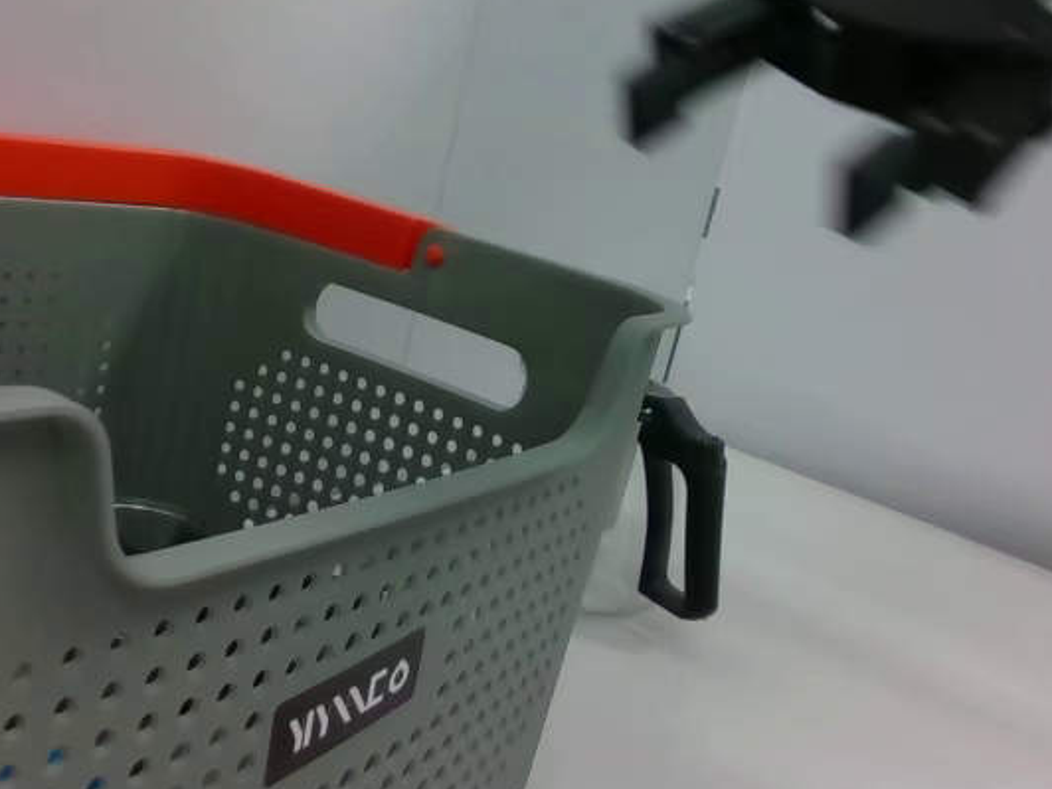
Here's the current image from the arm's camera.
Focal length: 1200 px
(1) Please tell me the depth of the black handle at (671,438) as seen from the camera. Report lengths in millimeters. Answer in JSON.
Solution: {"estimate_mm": 596}
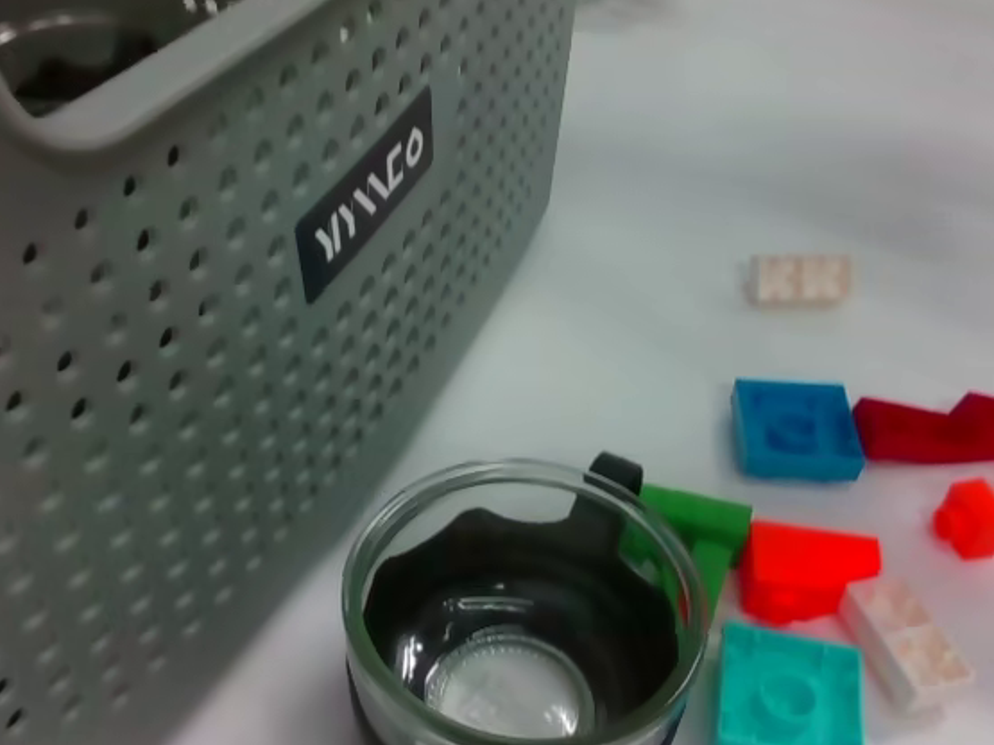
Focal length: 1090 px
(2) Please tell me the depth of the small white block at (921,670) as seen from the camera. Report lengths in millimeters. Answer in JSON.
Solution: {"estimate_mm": 255}
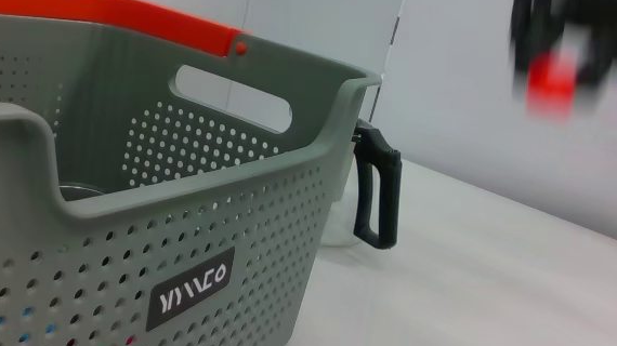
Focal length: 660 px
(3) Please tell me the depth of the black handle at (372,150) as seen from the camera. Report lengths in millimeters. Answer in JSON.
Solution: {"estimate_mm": 594}
